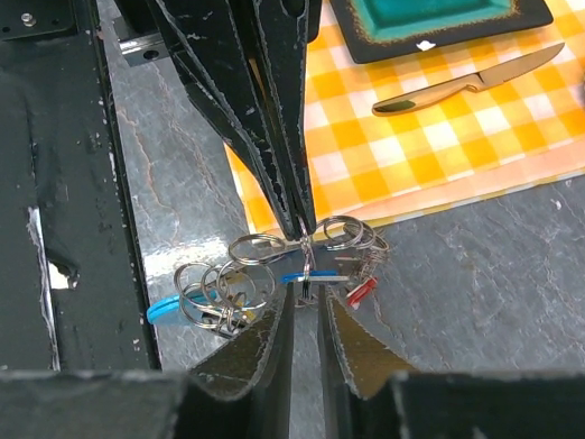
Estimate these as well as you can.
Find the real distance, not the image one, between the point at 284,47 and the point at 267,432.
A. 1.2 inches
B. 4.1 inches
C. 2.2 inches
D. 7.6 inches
B.
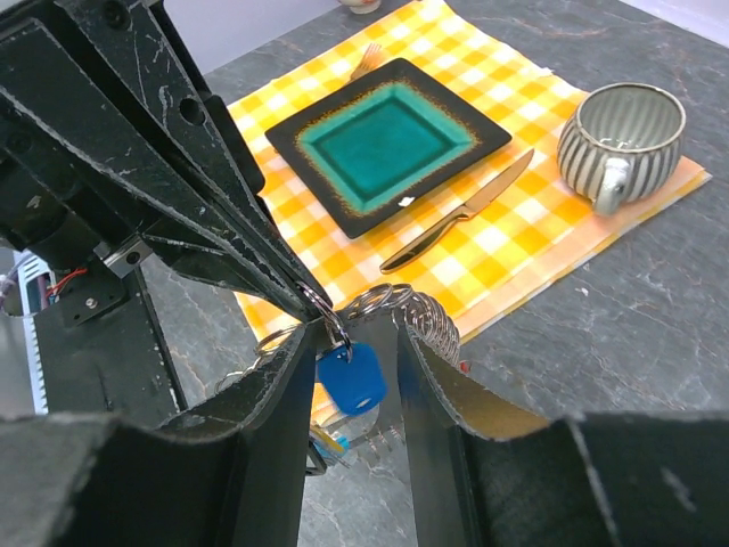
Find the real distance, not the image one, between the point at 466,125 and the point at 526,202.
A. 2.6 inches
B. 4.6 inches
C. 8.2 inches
B.
